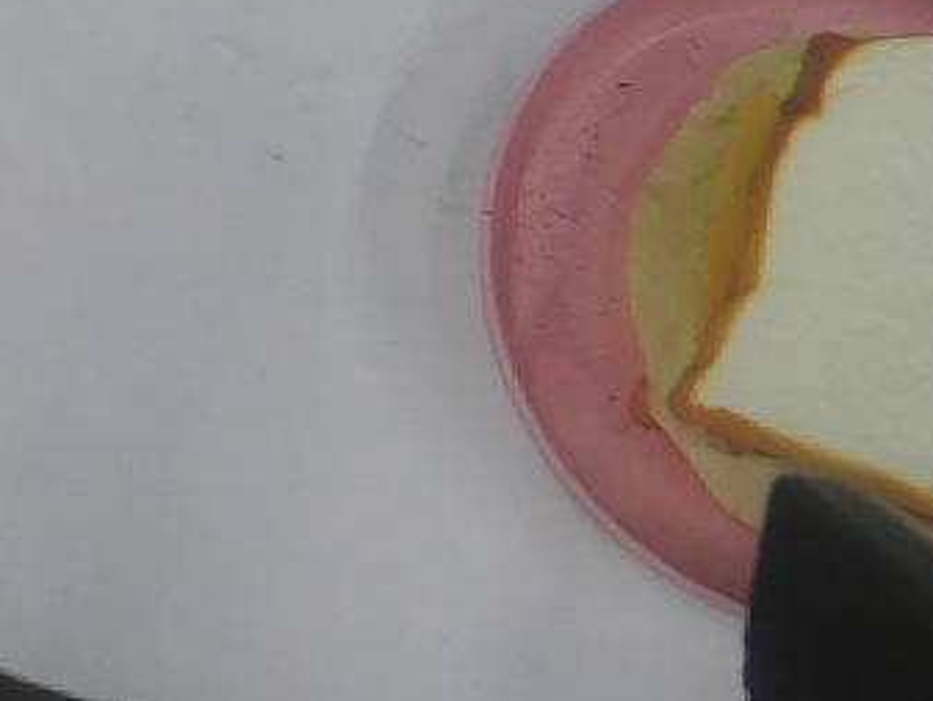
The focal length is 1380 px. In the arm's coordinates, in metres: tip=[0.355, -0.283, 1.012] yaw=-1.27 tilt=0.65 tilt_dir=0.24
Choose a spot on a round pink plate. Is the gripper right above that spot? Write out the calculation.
Round pink plate: at (563, 195)
Spot straight below the gripper: (277, 617)
Gap right in the image ≈ 0.085 m
Gap up in the image ≈ 0.125 m
Image right, in the arm's axes = (cos(yaw), sin(yaw)) = (cos(-1.27), sin(-1.27)) = (0.296, -0.955)
Image up, in the arm's axes = (-sin(yaw), cos(yaw)) = (0.955, 0.296)
Move = gap right × image right + gap up × image up = 0.085 × (0.296, -0.955) + 0.125 × (0.955, 0.296) = (0.145, -0.044) m
Goal = tip + move = (0.355, -0.283) + (0.145, -0.044) = (0.500, -0.327) m
Length of the move = √(0.145² + (-0.044)²) = 0.152 m
Lined up (within 0.02 m)? 0.152 ≥ 0.02, so no
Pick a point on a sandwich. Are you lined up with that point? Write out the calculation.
Sandwich: at (931, 292)
Spot straight below the gripper: (277, 617)
Gap right in the image ≈ 0.171 m
Gap up in the image ≈ 0.084 m
Image right, in the arm's axes = (cos(yaw), sin(yaw)) = (cos(-1.27), sin(-1.27)) = (0.296, -0.955)
Image up, in the arm's axes = (-sin(yaw), cos(yaw)) = (0.955, 0.296)
Move = gap right × image right + gap up × image up = 0.171 × (0.296, -0.955) + 0.084 × (0.955, 0.296) = (0.131, -0.138) m
Goal = tip + move = (0.355, -0.283) + (0.131, -0.138) = (0.486, -0.421) m
Length of the move = √(0.131² + (-0.138)²) = 0.190 m
Lined up (within 0.02 m)? 0.190 ≥ 0.02, so no
